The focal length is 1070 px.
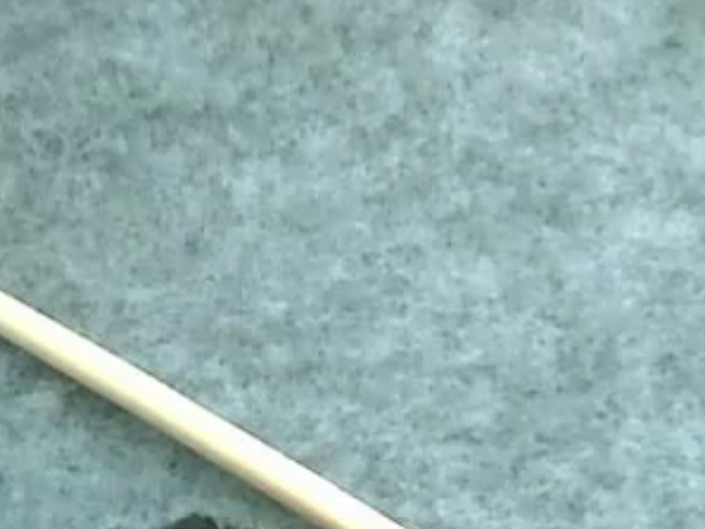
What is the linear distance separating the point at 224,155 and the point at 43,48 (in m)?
0.04

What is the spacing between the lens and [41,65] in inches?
6.69

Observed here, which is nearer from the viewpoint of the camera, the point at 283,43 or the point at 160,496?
the point at 160,496

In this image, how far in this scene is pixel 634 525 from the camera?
14.8 centimetres

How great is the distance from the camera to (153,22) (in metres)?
0.17

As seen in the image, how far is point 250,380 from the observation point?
15.4 centimetres

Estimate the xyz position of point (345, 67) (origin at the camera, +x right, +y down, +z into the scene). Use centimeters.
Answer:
(-0.1, -3.1, 17.0)

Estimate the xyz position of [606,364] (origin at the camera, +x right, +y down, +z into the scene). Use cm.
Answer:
(3.6, 1.4, 15.5)

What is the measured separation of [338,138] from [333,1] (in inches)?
0.93

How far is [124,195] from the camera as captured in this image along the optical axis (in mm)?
163

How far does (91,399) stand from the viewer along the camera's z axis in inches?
6.00

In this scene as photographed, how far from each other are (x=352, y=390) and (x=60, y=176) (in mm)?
56

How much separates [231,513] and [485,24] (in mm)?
86

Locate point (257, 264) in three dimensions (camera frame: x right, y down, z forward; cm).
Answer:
(-1.4, 0.0, 16.0)

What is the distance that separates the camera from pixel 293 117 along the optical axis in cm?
16.8

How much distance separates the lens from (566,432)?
0.499 ft

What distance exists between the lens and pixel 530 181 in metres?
0.17

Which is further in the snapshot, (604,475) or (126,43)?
(126,43)

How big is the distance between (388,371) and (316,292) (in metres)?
0.02

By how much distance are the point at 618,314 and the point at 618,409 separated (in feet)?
0.05
